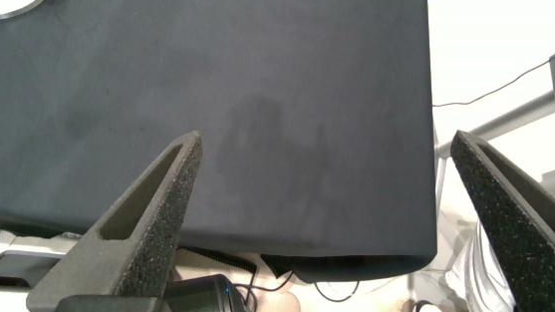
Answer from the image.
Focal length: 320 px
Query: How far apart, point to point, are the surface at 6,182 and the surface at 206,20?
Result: Around 285 mm, point to point.
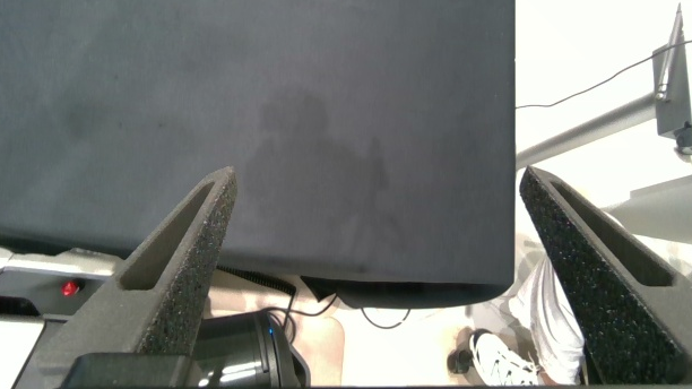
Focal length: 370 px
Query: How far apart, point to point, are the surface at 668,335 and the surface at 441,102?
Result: Around 363 mm, point to point.
